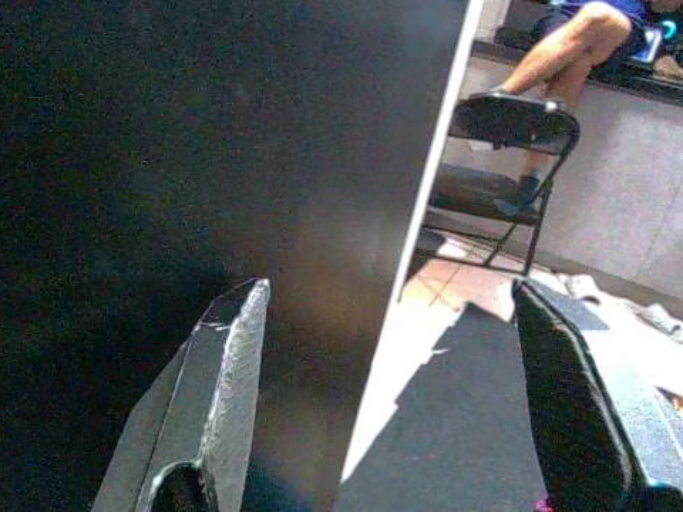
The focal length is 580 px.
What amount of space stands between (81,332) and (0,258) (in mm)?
22

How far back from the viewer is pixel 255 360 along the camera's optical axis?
0.10m

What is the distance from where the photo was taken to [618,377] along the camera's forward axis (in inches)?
3.09

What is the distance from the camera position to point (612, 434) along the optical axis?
0.241 ft

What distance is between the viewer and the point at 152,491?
0.07 metres

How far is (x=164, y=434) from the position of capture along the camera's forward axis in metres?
0.07

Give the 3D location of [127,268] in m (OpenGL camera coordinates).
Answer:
(-0.039, -0.002, -0.104)

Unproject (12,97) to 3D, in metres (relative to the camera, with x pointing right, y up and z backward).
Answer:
(-0.045, 0.022, -0.076)

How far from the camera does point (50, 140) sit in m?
0.08

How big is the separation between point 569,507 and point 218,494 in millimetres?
49

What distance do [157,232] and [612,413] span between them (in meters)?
0.08

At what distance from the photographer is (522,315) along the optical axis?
0.344 ft

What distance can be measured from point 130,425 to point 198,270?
0.171 feet

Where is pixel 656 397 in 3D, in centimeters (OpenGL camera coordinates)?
(4.0, -1.8, -7.6)

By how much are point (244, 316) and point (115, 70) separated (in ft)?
0.14

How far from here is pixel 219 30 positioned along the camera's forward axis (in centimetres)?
10.2

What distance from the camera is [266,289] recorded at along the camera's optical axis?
0.337 feet

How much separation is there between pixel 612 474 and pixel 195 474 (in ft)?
0.16
